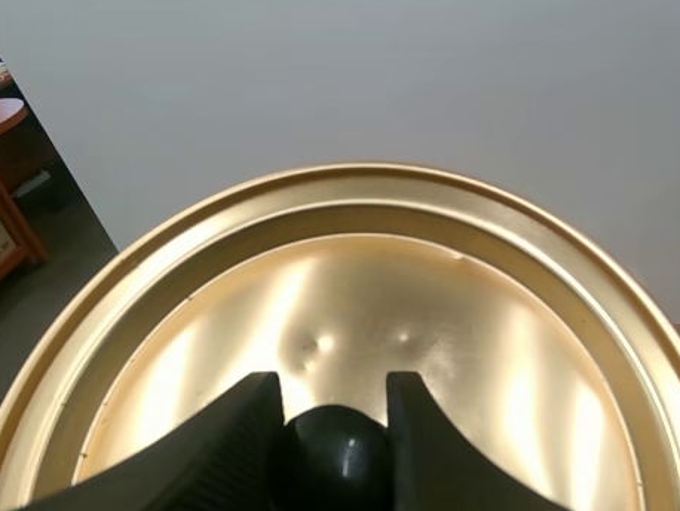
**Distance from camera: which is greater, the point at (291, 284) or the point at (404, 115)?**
The point at (404, 115).

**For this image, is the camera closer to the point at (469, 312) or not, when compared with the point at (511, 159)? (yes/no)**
Yes.

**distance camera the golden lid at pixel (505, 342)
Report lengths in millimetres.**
151 mm.

